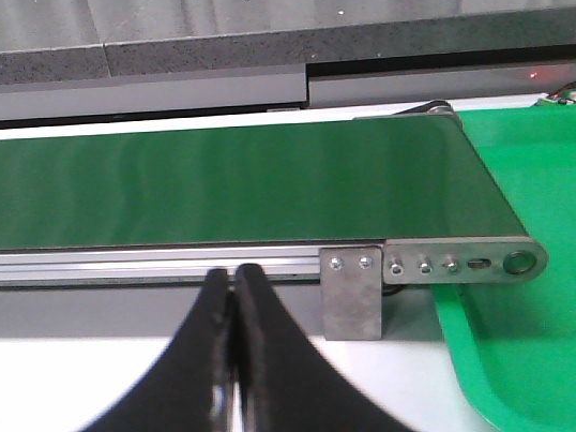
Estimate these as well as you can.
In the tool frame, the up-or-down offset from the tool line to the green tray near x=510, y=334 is 12.8 cm down.
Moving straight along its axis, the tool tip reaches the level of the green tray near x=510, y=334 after 15.3 cm.
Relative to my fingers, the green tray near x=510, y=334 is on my right.
